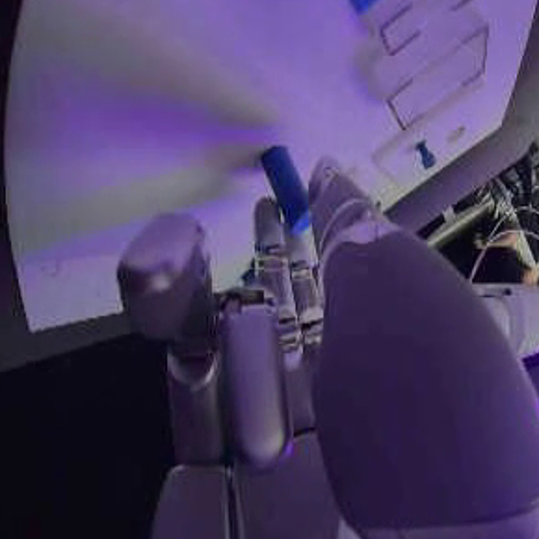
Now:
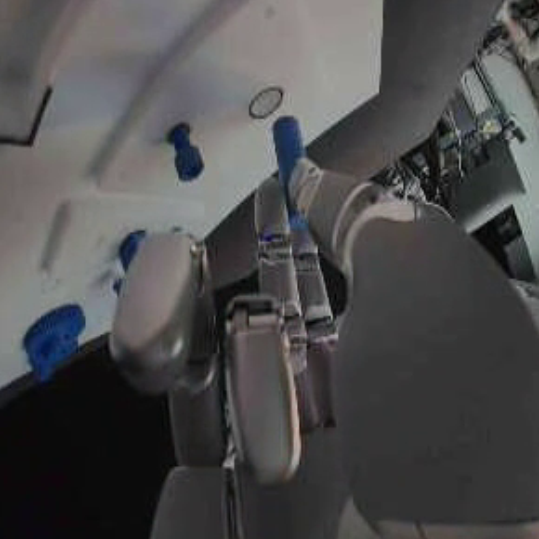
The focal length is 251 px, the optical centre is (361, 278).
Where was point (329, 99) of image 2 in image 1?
[476, 131]
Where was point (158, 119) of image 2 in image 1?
[418, 134]
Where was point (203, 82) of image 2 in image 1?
[440, 121]
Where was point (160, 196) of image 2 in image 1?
[388, 175]
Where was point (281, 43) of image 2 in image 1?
[470, 105]
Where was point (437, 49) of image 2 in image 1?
[536, 96]
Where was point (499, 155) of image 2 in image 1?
out of view
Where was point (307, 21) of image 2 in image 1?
[482, 95]
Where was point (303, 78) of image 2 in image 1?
[470, 121]
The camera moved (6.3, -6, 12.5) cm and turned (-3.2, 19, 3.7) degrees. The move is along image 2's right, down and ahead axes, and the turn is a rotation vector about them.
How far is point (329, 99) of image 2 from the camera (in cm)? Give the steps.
Match in image 1: (476, 131)
Lens distortion: too large to triangulate
Depth: about 17.4 cm
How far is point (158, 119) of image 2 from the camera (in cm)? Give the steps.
Match in image 1: (418, 134)
Lens distortion: too large to triangulate
Depth: about 8.0 cm
